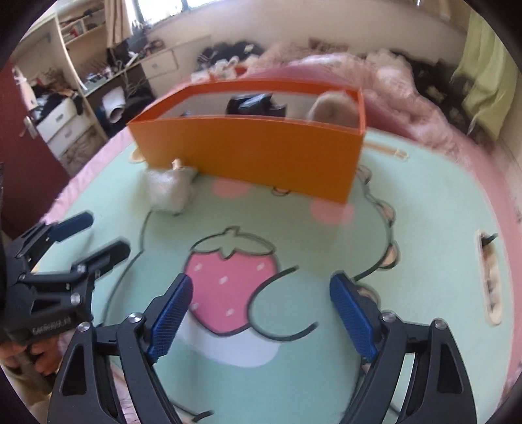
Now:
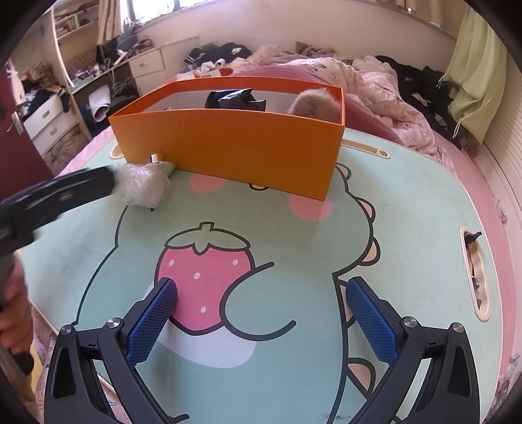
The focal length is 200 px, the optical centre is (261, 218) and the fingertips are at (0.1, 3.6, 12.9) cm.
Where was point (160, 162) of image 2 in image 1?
[183, 168]
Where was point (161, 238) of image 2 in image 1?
[187, 243]
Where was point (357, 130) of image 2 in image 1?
[375, 127]
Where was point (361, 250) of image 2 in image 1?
[380, 254]
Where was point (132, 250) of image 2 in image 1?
[158, 255]
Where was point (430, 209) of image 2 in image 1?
[447, 211]
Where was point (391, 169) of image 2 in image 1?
[409, 170]
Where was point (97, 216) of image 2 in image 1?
[120, 220]
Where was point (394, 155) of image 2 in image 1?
[412, 155]
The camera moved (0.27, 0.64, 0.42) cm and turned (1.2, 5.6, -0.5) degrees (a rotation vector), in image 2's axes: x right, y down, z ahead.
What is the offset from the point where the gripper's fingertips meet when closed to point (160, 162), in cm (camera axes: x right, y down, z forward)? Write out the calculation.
Same point in image 1: (183, 168)
Lens distortion: too large to triangulate
Depth ≈ 14.7 cm
Right of the camera ≈ -8.4 cm
Down from the camera ≈ -4.6 cm
Offset = (right, down, depth) - fingertips = (-8.4, -4.6, 14.7) - (0.1, 3.6, 12.9) = (-8.5, -8.2, 1.8) cm
Between the fingers? no
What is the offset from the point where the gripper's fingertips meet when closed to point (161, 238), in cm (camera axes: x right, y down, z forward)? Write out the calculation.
Same point in image 1: (187, 243)
Lens distortion: small
Without the rotation = (187, 243) rotated by (-1.2, -5.6, 0.5) degrees = (163, 248)
Parallax in y = 248 - 238 = 10 px
Pixels from centre = 248 - 218 = 30 px
Depth = (focal length × move down - pixels from centre × move ahead) / parallax = (200 × 0.64 - 30 × 0.42) / 10 = (128 - 12.6) / 10 = 115.4 / 10 = 11.5 cm
Right of the camera ≈ -6.3 cm
Down from the camera ≈ 1.3 cm
Offset = (right, down, depth) - fingertips = (-6.3, 1.3, 11.5) - (0.1, 3.6, 12.9) = (-6.4, -2.3, -1.4) cm
Between the fingers? no
